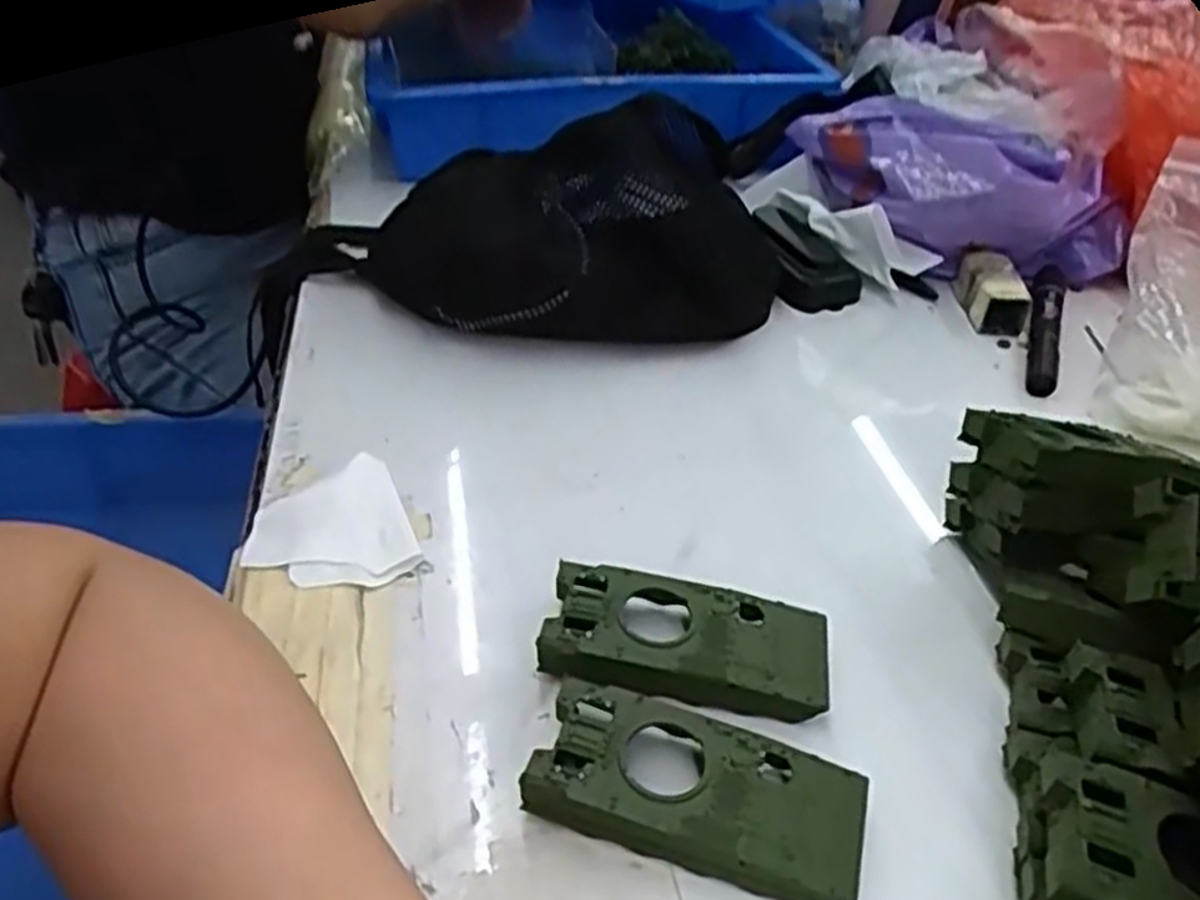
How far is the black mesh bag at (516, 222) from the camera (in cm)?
54.5
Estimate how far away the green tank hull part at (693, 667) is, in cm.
33.8
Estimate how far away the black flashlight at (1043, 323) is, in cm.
54.5
